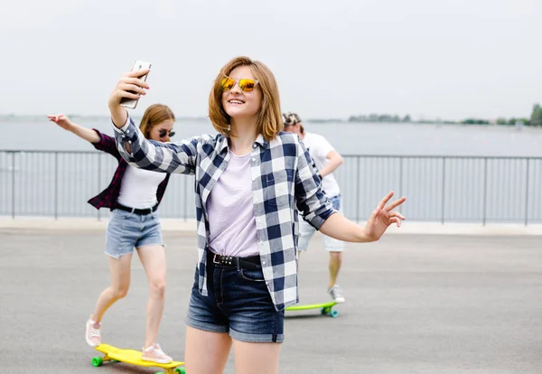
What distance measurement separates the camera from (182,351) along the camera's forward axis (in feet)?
24.2

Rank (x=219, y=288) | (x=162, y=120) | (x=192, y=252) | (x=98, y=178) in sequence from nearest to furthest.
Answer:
(x=219, y=288) → (x=162, y=120) → (x=192, y=252) → (x=98, y=178)

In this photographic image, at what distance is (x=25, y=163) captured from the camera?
1809cm

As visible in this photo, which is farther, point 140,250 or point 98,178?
point 98,178

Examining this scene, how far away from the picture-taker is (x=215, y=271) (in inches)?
156

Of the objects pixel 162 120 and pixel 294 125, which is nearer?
pixel 162 120

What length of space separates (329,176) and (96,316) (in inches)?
130

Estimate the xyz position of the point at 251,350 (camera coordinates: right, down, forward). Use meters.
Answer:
(-0.08, 0.67, 3.87)

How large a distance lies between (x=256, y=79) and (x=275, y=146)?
30cm

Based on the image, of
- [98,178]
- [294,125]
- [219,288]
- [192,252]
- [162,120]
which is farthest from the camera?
[98,178]

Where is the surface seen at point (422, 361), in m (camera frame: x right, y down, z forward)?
(1.16, 1.35, 7.20)

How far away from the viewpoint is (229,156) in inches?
159

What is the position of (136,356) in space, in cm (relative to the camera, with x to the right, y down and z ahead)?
(-99, 125, 693)

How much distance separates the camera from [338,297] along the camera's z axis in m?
9.12

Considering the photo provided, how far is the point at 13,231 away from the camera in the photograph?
15.3 meters

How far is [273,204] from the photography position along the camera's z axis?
393 cm

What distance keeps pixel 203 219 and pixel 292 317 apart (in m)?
5.10

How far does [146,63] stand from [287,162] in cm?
72

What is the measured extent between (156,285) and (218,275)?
2.77m

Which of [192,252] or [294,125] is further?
[192,252]

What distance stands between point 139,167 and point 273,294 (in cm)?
80

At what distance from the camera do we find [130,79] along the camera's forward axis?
3676mm

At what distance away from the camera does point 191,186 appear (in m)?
25.6
